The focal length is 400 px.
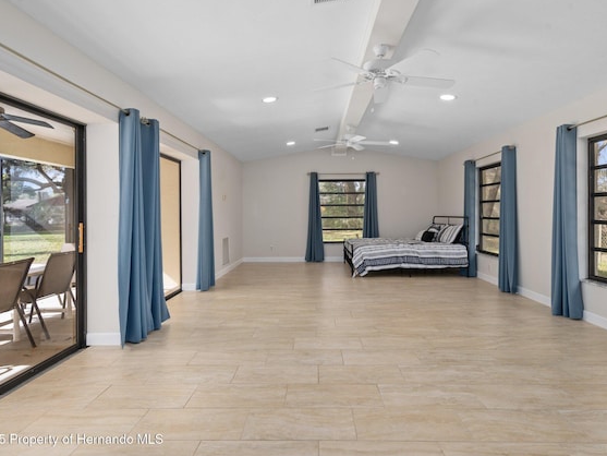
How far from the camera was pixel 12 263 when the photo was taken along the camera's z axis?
2.74m

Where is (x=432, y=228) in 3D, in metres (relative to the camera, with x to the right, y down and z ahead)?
(2.75, 0.01, 8.52)

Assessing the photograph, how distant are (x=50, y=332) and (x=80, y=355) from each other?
30cm

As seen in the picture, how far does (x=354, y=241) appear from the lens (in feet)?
27.6

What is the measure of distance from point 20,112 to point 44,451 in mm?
2185

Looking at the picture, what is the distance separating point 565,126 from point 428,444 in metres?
3.90

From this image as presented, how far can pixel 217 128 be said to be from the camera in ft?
19.7

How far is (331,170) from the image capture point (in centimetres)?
967

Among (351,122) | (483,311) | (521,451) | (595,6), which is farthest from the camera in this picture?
(351,122)

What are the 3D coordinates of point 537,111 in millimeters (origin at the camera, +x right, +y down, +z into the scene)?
(2894, -1432, 4892)

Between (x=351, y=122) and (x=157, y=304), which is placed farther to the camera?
(x=351, y=122)

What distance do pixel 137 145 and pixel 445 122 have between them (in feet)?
15.0

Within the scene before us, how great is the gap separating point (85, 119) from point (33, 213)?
87 centimetres

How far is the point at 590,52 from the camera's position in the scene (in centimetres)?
325

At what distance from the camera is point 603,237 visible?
4.19m

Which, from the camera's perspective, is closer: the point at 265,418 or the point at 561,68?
the point at 265,418

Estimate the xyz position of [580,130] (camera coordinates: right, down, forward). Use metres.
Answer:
(2.97, -1.05, 4.24)

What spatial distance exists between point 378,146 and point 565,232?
509 cm

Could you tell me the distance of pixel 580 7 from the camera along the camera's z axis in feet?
8.78

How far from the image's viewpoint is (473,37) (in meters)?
3.30

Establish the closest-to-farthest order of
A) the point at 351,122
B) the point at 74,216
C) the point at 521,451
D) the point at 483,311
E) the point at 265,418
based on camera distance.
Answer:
the point at 521,451
the point at 265,418
the point at 74,216
the point at 483,311
the point at 351,122

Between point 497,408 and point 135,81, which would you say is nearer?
point 497,408

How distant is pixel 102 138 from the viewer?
11.5 ft
